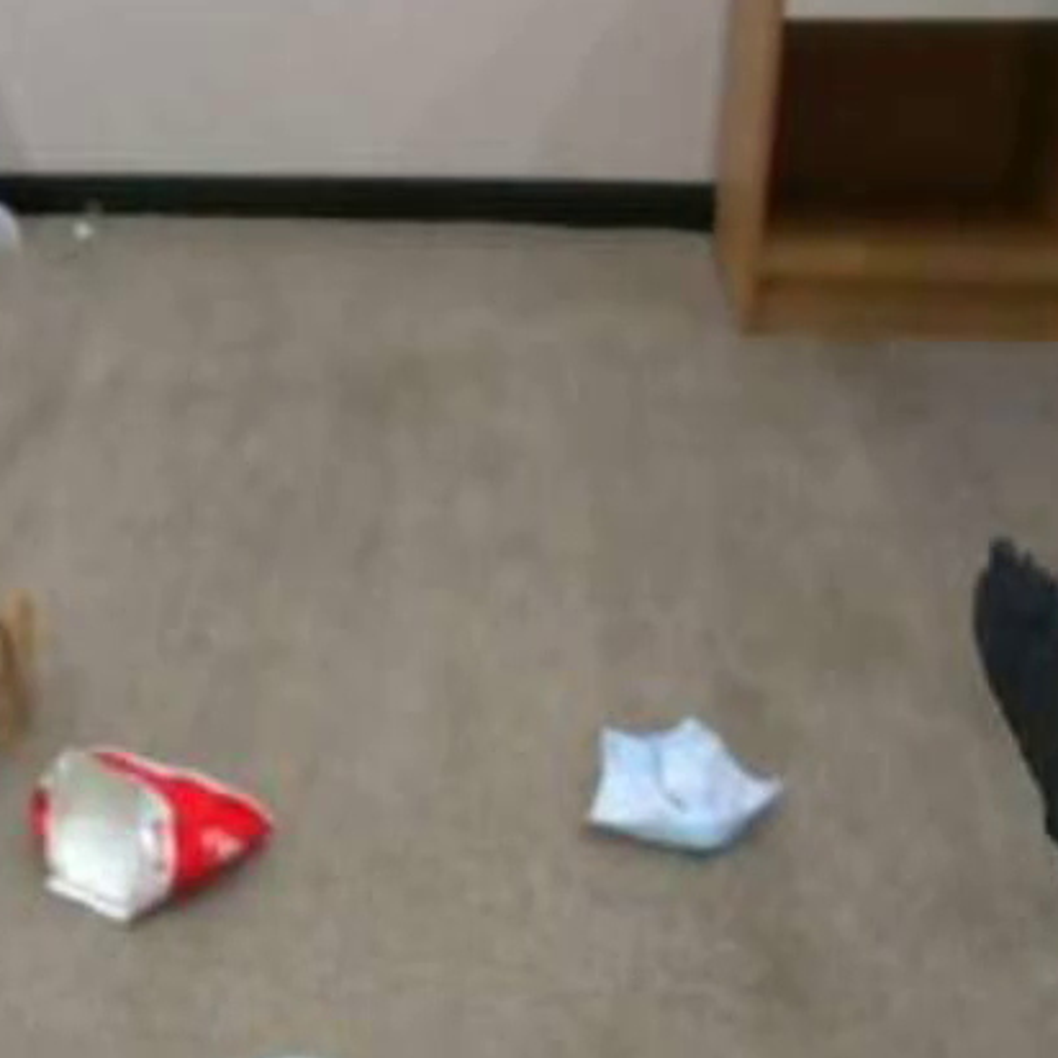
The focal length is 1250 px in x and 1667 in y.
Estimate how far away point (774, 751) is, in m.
0.933
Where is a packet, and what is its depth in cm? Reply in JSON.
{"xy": [142, 830], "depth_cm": 82.2}
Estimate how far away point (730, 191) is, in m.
1.595
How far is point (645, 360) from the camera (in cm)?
144.4
